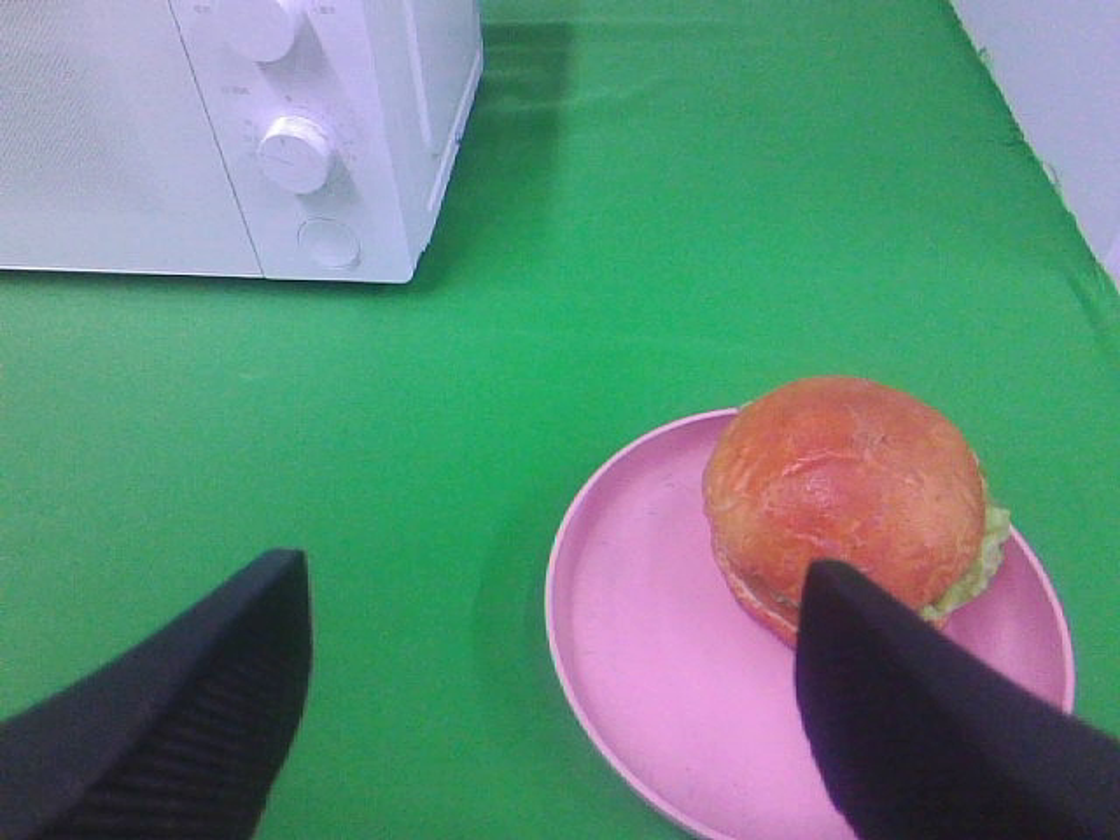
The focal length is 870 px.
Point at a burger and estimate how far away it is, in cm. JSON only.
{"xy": [837, 468], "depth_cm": 32.1}
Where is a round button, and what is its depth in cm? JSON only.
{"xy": [328, 240], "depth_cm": 51.2}
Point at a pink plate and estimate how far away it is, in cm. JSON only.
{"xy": [678, 686], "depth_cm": 36.2}
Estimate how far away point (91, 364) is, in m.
0.511
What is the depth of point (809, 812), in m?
0.329
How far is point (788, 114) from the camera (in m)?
0.681
